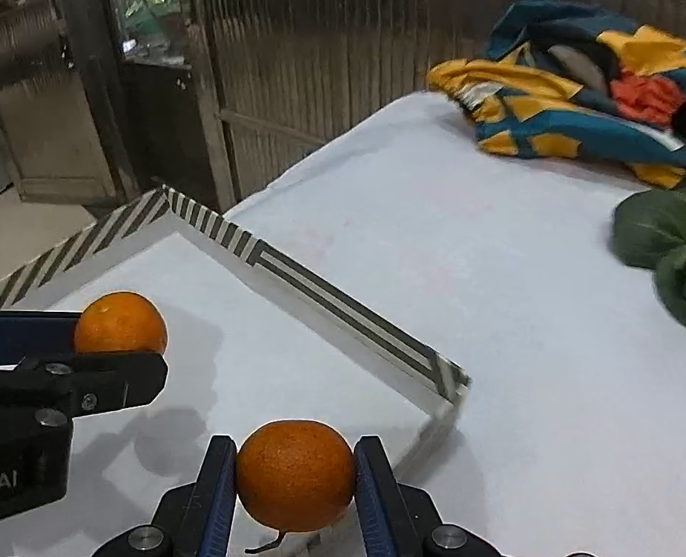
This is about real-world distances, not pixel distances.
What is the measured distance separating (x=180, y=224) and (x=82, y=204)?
202.8cm

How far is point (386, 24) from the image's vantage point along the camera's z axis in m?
0.64

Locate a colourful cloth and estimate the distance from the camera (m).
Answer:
[593,107], 0.346 m

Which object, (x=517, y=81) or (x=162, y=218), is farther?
(x=517, y=81)

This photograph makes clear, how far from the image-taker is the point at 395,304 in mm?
247

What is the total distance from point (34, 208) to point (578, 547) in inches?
99.58

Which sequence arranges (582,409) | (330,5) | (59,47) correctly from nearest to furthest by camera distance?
(582,409) → (330,5) → (59,47)

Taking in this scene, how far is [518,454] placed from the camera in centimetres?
17.8

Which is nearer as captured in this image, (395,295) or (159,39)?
(395,295)

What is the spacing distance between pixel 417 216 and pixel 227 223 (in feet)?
0.43

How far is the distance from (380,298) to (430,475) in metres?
0.10

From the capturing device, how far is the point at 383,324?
0.19 meters

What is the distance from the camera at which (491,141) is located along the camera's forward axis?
0.37 metres

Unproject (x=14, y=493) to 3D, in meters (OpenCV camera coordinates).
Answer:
(-0.056, 0.036, 0.057)

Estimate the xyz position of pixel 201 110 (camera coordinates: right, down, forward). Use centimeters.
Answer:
(-35.5, -44.8, 110.1)

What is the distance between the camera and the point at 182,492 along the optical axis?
0.286 feet

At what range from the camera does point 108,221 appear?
257mm

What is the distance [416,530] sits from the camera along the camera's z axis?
0.08 m
